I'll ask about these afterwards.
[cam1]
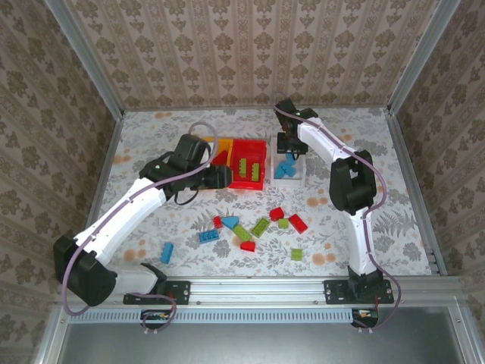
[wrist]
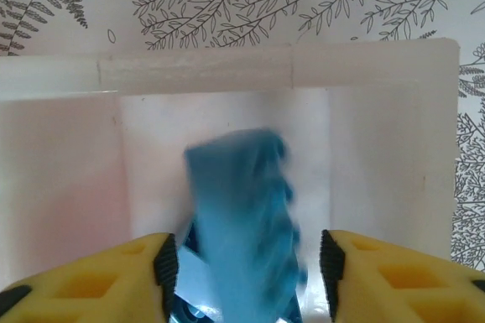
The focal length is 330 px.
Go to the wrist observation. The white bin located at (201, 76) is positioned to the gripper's left.
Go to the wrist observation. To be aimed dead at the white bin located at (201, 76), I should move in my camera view up.
